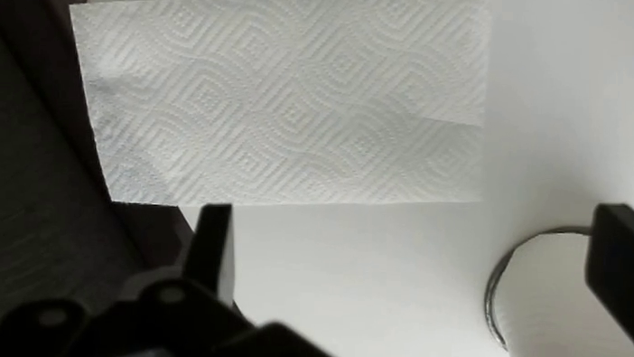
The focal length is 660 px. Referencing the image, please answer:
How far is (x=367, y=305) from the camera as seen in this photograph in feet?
1.707

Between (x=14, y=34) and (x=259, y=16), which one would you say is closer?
(x=259, y=16)

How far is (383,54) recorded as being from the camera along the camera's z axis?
44.3 centimetres

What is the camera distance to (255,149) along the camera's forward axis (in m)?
0.477

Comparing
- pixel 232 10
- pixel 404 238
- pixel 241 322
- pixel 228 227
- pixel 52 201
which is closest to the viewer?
pixel 241 322

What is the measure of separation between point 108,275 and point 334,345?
57.9 cm

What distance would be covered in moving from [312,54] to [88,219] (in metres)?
0.667

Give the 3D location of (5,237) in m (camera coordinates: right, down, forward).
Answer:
(-0.443, 0.084, 0.928)

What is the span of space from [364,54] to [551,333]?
20.7 centimetres

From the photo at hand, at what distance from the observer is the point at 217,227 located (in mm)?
142

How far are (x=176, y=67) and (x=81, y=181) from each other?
61.5 centimetres

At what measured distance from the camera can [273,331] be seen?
0.098m

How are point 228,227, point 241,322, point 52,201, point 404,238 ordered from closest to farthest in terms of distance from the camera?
1. point 241,322
2. point 228,227
3. point 404,238
4. point 52,201

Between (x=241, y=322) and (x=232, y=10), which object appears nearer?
(x=241, y=322)

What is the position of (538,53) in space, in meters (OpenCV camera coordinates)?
(0.144, -0.081, 0.436)

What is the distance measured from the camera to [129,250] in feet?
3.492

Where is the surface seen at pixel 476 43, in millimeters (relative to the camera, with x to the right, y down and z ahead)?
(104, -88, 436)

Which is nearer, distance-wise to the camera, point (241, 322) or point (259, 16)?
point (241, 322)

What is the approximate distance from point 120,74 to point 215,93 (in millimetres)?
70

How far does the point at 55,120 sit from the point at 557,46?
0.809 m

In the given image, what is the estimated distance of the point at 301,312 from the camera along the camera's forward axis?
528mm

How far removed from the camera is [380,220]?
49.1cm

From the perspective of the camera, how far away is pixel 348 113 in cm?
46.1
